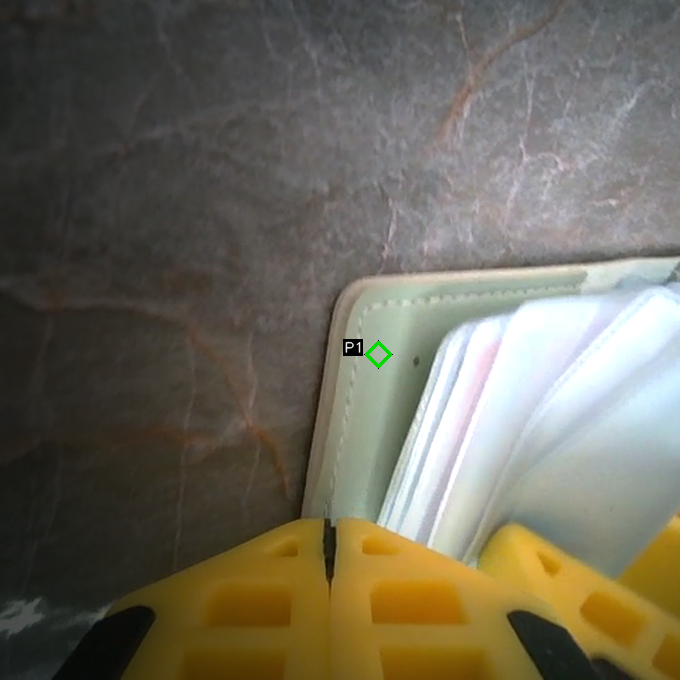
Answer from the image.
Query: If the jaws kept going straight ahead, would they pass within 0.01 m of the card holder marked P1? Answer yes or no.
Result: no
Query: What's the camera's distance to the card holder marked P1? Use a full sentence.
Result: Along the camera's viewing axis, the card holder marked P1 is 0.087 m out.
